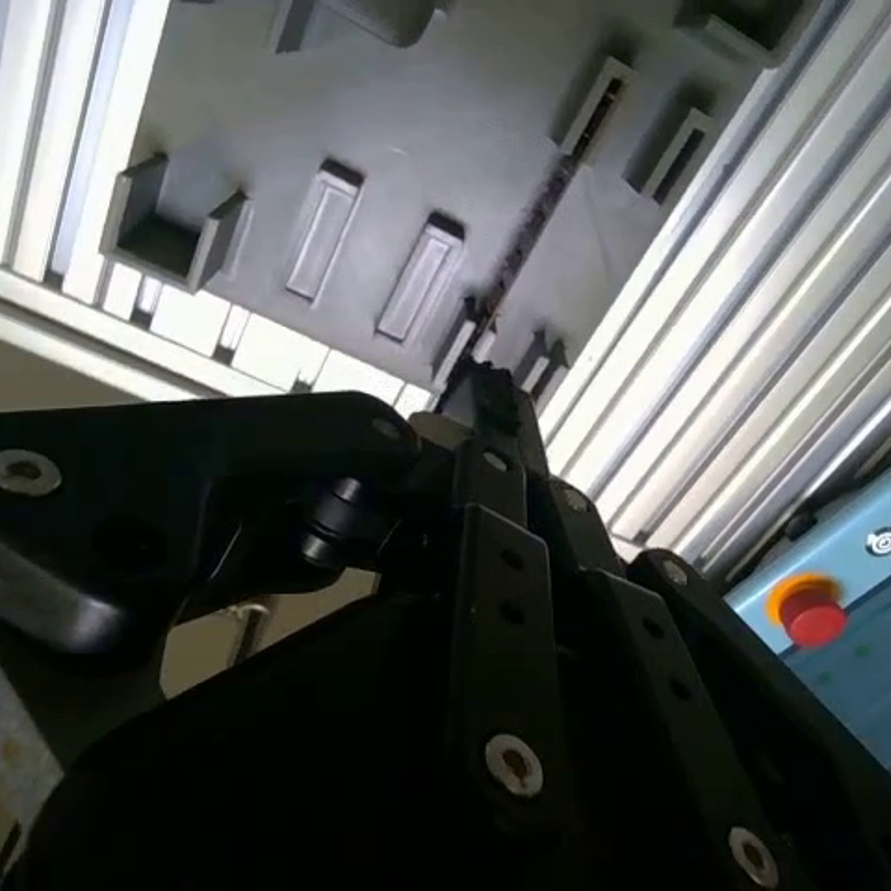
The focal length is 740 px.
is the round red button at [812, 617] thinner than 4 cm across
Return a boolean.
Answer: true
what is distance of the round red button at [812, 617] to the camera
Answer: 355 mm
